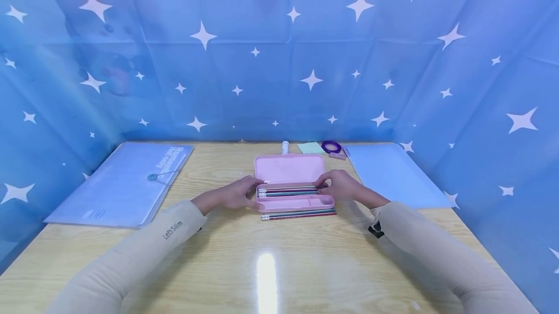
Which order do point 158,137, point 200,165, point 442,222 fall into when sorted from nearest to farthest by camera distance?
point 442,222 < point 200,165 < point 158,137

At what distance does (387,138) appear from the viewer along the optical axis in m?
0.749

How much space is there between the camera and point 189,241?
45.7cm

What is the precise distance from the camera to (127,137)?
2.290ft

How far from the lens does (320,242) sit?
458 mm

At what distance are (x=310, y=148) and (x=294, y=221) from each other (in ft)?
1.018

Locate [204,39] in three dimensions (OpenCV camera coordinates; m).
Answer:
(-0.167, -0.317, 0.501)

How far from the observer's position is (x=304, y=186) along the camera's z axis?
0.576 m

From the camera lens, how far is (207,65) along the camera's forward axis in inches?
21.68

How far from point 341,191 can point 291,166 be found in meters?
0.166

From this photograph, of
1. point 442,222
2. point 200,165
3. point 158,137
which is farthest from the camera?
point 158,137

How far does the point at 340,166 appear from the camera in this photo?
0.656 meters

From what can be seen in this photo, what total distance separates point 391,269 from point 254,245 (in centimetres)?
28.6

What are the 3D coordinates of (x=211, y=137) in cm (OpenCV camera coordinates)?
(-21.5, -7.4, 71.2)

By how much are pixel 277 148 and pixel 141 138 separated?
470mm

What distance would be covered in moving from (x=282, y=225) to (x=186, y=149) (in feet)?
1.397

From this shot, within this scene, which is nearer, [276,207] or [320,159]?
[276,207]

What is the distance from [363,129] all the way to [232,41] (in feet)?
1.674

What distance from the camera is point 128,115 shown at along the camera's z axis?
0.649 metres

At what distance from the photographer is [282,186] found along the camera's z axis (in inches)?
22.42

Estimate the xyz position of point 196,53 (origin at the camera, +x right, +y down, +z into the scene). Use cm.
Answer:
(-19.7, -29.3, 52.8)

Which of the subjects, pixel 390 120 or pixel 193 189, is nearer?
pixel 193 189

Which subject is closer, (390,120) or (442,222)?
(442,222)
